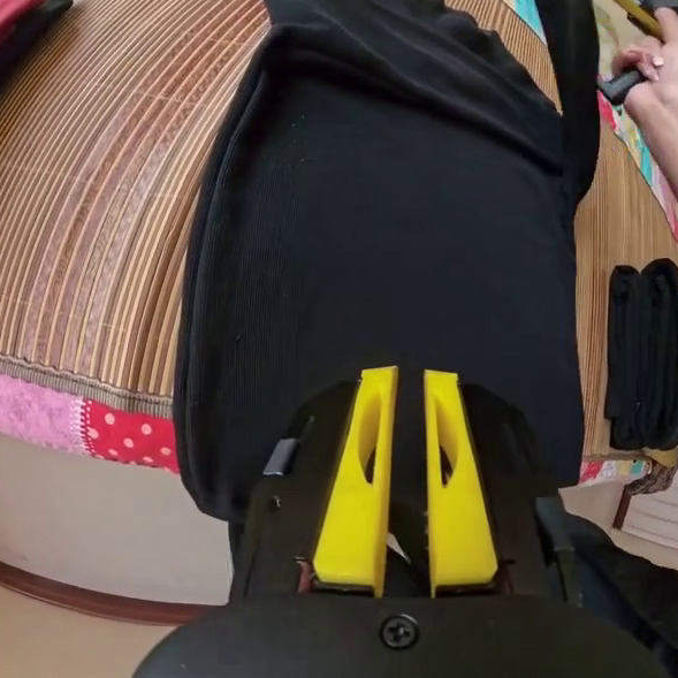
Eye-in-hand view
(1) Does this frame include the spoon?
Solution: no
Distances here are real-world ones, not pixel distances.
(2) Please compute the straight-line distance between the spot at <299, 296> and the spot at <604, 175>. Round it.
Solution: Close to 28 in.
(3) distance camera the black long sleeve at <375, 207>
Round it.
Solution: Around 11 in.
